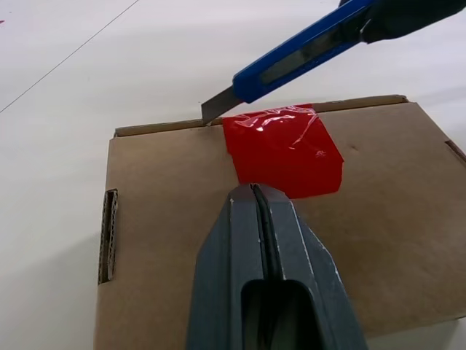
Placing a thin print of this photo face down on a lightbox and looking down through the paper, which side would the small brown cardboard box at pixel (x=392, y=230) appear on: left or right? Left.
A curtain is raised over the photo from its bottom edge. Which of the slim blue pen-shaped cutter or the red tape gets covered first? The red tape.
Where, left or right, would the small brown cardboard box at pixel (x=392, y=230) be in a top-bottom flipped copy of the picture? Right.
